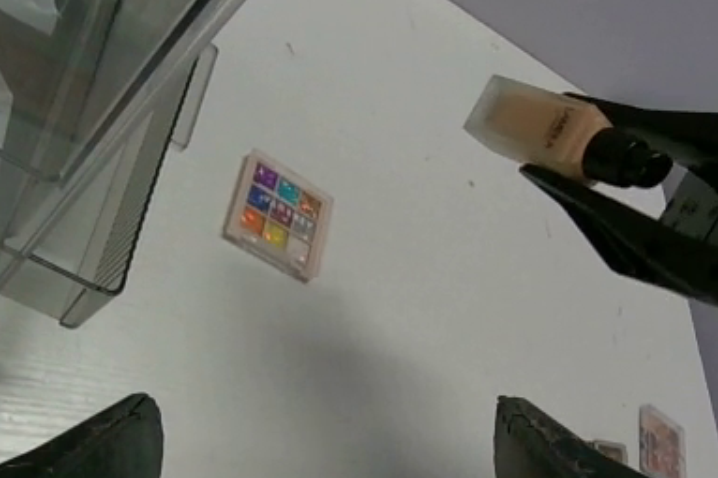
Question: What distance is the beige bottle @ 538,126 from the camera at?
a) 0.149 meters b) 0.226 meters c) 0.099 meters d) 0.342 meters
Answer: d) 0.342 meters

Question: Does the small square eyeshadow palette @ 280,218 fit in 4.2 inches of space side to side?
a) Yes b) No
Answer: a) Yes

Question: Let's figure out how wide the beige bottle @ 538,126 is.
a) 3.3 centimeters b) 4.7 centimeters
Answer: a) 3.3 centimeters

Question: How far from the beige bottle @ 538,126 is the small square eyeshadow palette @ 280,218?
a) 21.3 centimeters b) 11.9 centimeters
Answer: a) 21.3 centimeters

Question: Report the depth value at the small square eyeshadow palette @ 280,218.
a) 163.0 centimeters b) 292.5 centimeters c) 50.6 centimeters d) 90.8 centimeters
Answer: c) 50.6 centimeters

